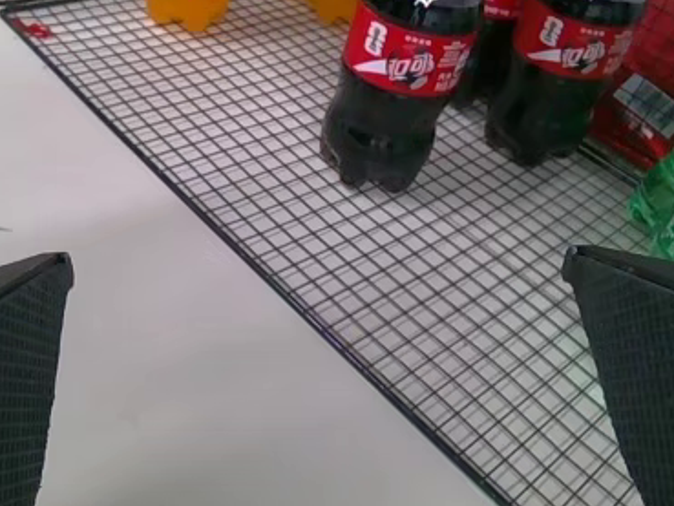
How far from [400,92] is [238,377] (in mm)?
165

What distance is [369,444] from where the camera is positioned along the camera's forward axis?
0.287 meters

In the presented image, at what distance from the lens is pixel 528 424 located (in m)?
0.318

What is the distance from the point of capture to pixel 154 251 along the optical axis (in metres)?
0.329

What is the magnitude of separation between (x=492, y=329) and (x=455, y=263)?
0.043 metres

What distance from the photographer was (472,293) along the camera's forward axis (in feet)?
1.218

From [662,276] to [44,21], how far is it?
45.6 centimetres

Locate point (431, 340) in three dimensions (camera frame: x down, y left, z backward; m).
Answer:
(0.040, -0.043, -0.338)

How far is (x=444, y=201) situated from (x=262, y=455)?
0.207m

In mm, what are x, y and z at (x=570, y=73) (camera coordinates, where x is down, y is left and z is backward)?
(-101, -130, -416)

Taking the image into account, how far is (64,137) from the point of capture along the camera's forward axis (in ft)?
1.214

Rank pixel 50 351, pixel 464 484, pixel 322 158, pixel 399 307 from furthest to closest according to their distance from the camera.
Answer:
pixel 322 158 → pixel 399 307 → pixel 464 484 → pixel 50 351

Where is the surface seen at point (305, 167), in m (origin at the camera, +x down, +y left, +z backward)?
(-0.049, 0.018, -0.411)

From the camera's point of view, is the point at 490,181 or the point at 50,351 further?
the point at 490,181

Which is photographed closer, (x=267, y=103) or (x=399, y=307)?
(x=399, y=307)

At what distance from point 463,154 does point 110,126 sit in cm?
21.7

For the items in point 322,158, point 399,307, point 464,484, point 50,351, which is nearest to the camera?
point 50,351

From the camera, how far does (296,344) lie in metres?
0.314

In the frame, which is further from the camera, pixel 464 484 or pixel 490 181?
pixel 490 181

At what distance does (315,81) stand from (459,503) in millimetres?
296

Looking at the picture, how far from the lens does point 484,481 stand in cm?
28.8

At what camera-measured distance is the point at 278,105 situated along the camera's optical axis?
0.450 m

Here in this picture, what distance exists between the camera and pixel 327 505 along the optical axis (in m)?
0.263
